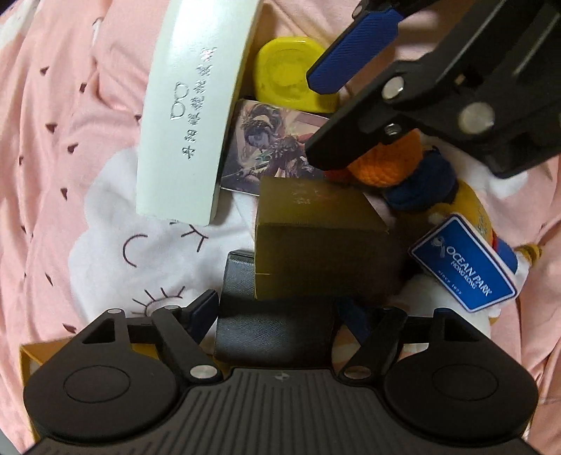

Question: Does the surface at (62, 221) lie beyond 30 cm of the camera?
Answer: No

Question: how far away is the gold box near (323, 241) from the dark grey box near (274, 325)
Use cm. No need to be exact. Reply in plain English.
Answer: 7 cm or so.

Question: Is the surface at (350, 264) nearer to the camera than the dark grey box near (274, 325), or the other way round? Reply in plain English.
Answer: The surface at (350, 264), by the look of it.

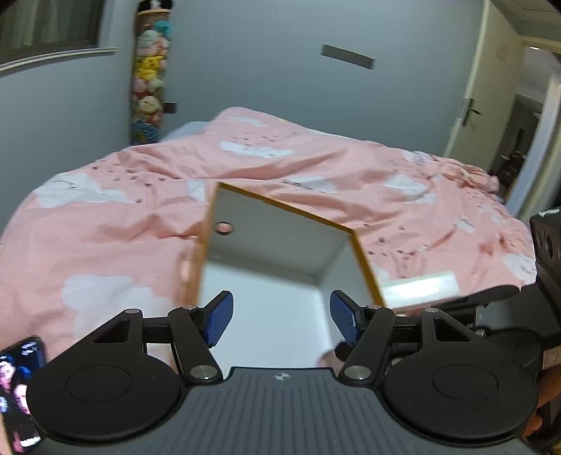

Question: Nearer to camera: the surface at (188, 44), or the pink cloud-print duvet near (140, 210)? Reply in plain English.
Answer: The pink cloud-print duvet near (140, 210).

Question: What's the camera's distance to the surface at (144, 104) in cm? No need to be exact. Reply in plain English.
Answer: Maybe 162 cm.

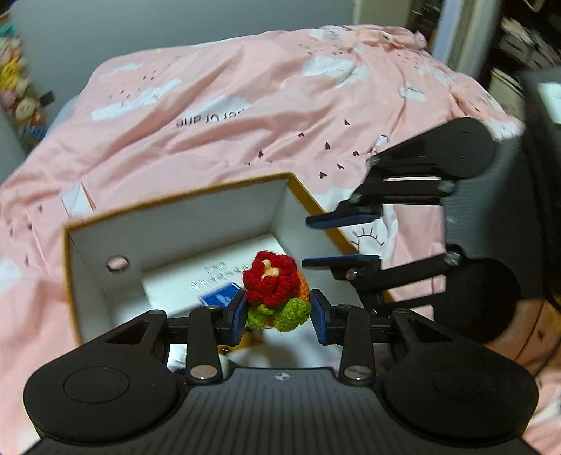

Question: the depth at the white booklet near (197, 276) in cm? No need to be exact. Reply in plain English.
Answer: About 25 cm from the camera.

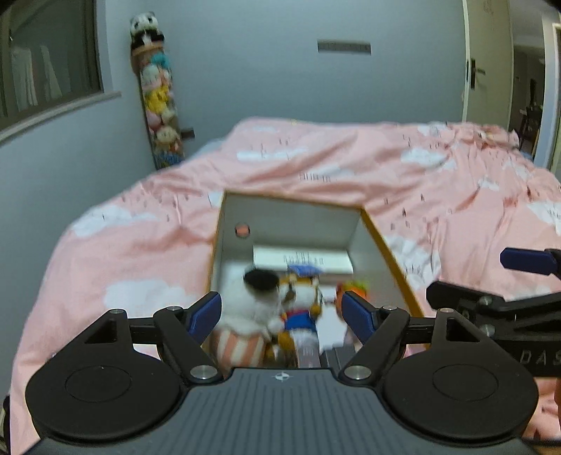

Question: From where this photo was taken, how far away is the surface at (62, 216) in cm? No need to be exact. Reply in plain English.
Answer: Around 104 cm.

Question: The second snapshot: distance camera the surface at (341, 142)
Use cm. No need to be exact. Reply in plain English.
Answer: Somewhere near 77 cm.

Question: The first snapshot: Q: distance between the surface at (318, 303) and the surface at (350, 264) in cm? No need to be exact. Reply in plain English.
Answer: Best guess: 5 cm.

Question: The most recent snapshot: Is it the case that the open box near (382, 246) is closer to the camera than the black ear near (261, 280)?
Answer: No

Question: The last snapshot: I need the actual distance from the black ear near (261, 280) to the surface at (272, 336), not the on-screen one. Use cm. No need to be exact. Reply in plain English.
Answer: It's about 6 cm.

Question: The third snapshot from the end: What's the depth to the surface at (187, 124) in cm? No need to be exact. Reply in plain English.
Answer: Estimated at 115 cm.

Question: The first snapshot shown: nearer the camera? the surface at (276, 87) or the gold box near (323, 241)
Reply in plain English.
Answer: It looks like the gold box near (323, 241) is nearer.

